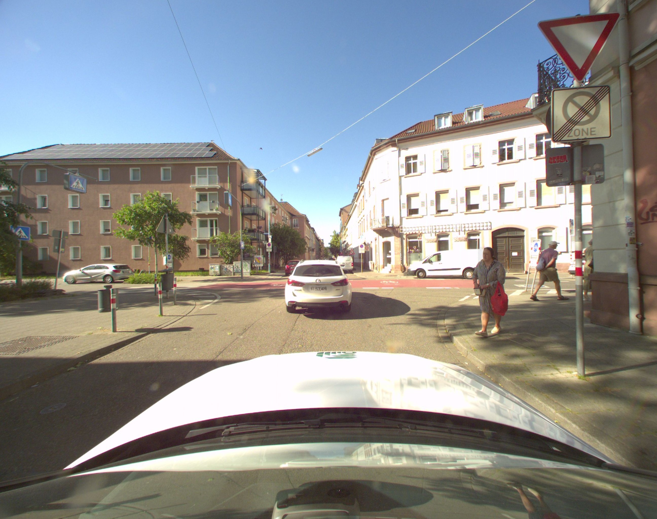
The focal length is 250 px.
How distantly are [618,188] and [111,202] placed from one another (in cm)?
3681

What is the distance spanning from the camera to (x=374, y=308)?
7.28m

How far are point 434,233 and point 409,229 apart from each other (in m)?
2.14

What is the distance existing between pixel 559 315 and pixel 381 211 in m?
19.8

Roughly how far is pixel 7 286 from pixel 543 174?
54.5 feet

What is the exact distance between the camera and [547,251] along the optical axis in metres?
7.26

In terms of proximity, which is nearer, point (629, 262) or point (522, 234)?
point (629, 262)

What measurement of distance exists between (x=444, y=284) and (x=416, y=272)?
4.89m

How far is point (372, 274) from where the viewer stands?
75.2 ft

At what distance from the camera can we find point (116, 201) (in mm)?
26567

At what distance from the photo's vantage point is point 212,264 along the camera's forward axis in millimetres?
22827

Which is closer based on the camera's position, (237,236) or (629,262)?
(629,262)

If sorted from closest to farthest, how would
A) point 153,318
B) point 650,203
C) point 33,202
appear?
point 650,203, point 153,318, point 33,202

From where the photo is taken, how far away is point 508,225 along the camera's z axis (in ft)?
63.9

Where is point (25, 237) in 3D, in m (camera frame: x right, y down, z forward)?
(-13.74, -0.91, 10.97)

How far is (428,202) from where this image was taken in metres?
21.7

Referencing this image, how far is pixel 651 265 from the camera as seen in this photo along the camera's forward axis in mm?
3764

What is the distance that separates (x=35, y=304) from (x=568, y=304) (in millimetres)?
16529

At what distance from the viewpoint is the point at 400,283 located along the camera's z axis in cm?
1330

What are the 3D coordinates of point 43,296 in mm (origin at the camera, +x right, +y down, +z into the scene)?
(-12103, 1603, 10290)

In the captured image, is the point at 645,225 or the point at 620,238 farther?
the point at 620,238

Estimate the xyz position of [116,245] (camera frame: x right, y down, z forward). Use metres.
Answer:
(-23.49, -1.36, 26.62)

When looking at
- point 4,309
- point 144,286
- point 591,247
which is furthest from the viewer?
point 144,286
